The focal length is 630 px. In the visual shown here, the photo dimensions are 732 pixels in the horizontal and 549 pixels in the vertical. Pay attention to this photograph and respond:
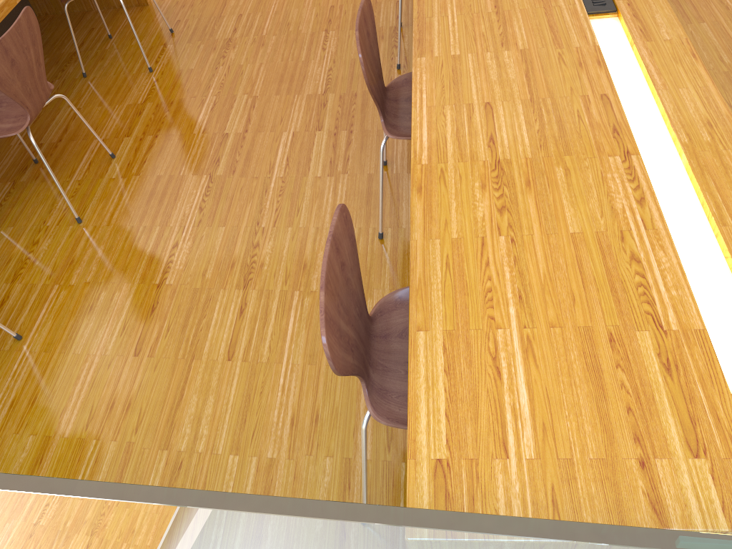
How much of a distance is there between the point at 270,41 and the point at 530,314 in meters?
2.61

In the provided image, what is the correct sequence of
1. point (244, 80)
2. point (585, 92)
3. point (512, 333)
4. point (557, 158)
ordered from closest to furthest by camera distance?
point (512, 333) → point (557, 158) → point (585, 92) → point (244, 80)

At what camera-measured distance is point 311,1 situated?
3.56 metres

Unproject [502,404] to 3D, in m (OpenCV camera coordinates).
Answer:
(0.23, 0.22, 1.06)

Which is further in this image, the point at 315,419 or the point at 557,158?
the point at 315,419

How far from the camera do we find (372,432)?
172cm

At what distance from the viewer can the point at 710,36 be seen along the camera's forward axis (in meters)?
2.30

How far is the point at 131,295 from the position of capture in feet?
7.15

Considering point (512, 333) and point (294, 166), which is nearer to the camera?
point (512, 333)

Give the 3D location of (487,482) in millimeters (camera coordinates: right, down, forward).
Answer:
(187, 319, 971)

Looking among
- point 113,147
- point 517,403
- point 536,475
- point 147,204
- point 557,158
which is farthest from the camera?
point 113,147

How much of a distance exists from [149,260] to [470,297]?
1.45 metres

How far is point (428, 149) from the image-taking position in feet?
5.07

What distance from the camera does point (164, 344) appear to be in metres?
2.02

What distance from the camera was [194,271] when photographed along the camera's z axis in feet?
7.29

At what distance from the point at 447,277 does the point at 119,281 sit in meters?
1.42

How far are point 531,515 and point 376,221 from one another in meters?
1.47

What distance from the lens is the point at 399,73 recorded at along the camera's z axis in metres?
2.94

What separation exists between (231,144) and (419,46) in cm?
112

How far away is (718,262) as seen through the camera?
1232mm

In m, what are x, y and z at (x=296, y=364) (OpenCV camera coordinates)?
(-0.21, 0.27, 1.90)

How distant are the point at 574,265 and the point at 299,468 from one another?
2.96ft

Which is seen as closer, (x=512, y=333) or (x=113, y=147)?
(x=512, y=333)
